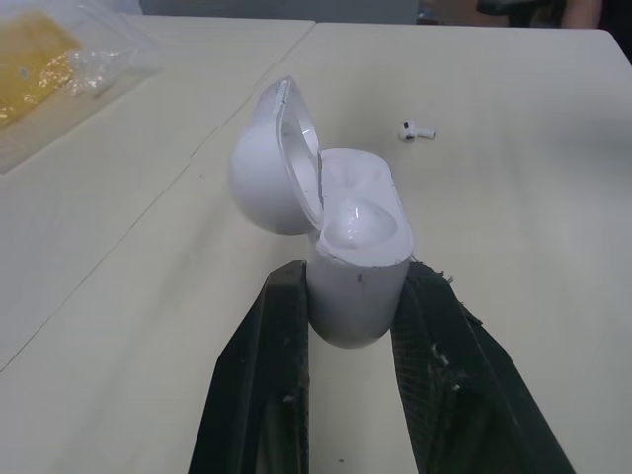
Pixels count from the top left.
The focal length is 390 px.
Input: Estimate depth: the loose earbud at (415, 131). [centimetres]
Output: 30.6cm or so.
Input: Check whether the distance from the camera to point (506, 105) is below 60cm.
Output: yes
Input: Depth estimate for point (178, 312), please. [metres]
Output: Its depth is about 0.199m.
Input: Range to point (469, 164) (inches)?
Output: The camera is 10.9in from point (469, 164).
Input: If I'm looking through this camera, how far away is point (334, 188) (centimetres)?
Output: Maybe 8.1cm.
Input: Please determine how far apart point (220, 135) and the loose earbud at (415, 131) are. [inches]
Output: Around 6.4in, point to point.
